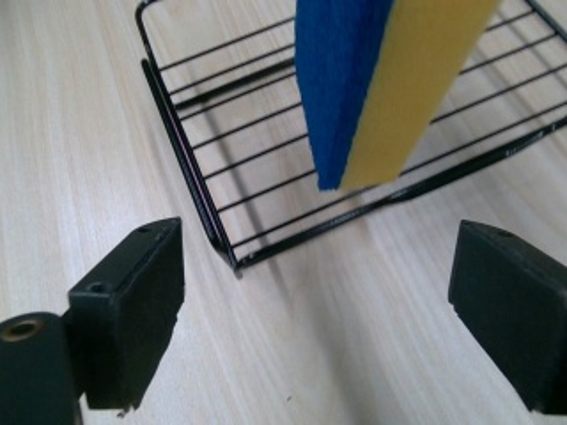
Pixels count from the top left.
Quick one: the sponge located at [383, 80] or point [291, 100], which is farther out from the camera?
I think point [291, 100].
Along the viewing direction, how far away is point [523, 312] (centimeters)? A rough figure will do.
Around 7 centimeters.
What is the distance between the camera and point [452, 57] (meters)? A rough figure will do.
The depth is 0.10 meters.
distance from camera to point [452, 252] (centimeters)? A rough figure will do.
Depth: 19 centimeters.
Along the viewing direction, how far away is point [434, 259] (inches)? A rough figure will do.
I'd estimate 7 inches.
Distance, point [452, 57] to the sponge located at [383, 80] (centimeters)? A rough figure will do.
2 centimeters or so.
